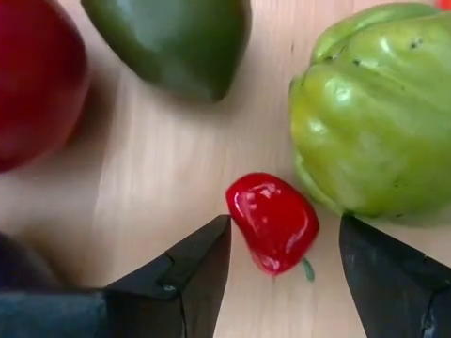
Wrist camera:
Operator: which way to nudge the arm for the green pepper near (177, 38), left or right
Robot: left
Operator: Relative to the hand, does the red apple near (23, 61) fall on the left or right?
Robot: left
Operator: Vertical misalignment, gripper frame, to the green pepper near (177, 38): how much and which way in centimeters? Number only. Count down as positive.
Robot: -6.2
